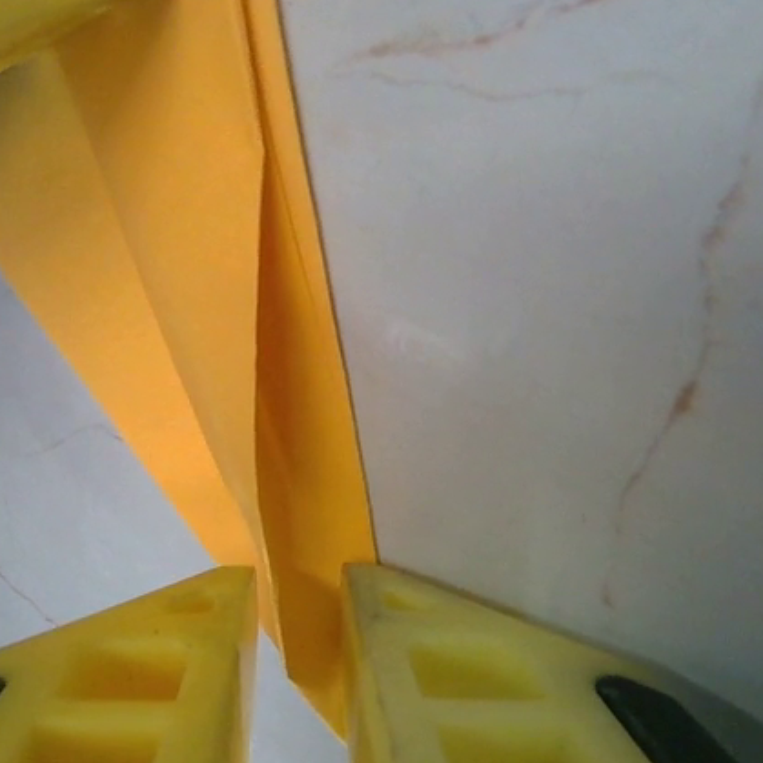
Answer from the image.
Aiming the tool tip at the paper at x=168, y=272 without moving forward requires 0.019 metres left and 0.035 metres up.
The z-distance from the camera to the paper at x=168, y=272 is 0.104 metres.
